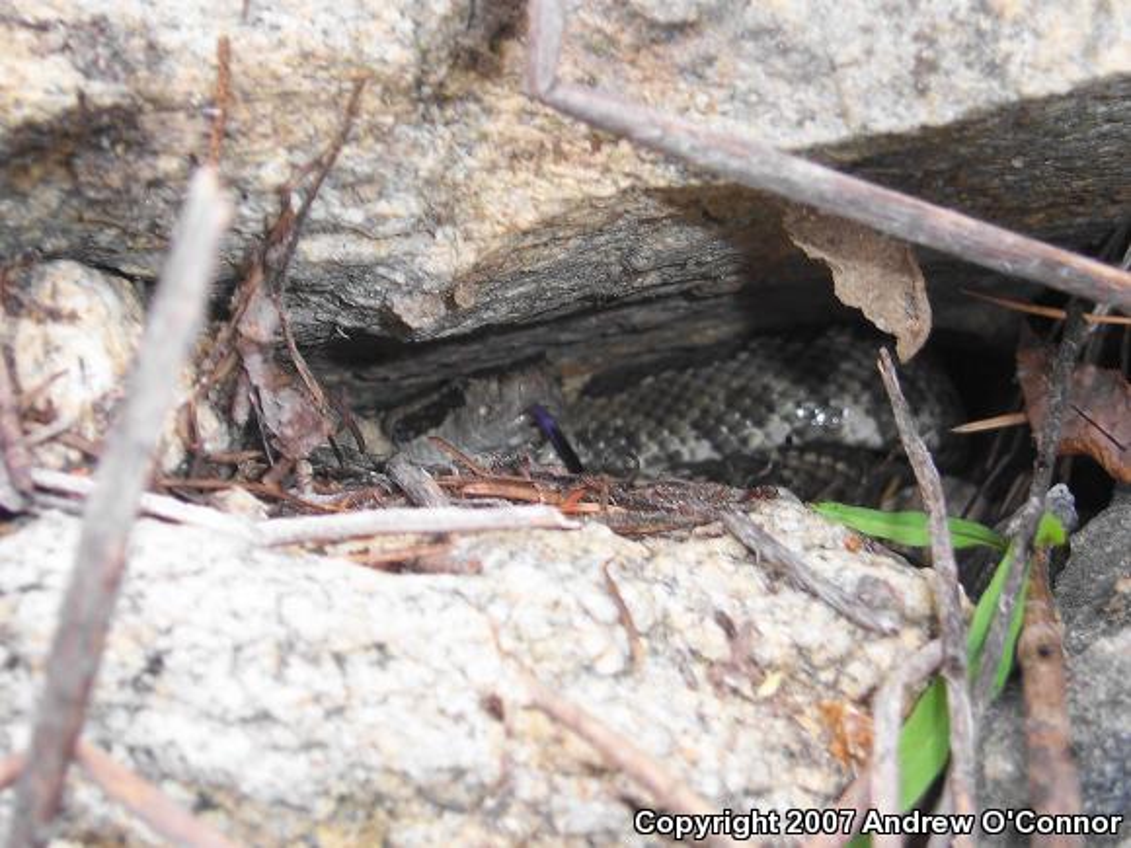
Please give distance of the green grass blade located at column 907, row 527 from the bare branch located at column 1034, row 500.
My estimate is 37 millimeters.
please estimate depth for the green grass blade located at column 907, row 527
521 millimeters.
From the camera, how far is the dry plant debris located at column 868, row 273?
Around 519 millimeters.
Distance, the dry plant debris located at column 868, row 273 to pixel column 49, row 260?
They're about 235 millimeters apart.
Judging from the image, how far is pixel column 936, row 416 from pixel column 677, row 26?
Approximately 345 millimeters.
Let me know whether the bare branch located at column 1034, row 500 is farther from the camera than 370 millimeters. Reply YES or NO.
YES.
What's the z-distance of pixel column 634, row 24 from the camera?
Around 465 millimeters.
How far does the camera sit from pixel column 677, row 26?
Around 465 millimeters.
